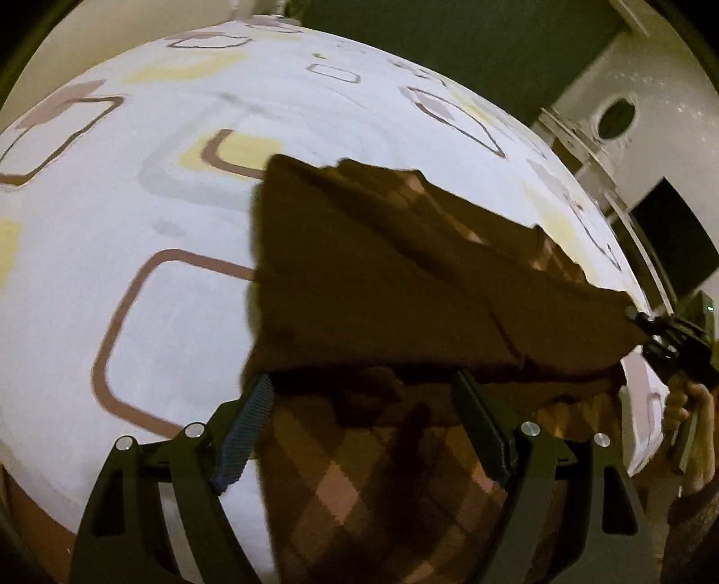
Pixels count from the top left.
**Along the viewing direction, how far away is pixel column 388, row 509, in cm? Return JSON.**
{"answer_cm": 10}

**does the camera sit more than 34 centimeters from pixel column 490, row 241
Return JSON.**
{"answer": false}

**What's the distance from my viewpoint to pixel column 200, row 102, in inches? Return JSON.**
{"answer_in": 8}

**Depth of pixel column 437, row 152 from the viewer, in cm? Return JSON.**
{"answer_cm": 31}

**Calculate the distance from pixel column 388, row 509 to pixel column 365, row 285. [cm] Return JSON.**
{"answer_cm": 11}

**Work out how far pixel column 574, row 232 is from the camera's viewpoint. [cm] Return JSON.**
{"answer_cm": 41}

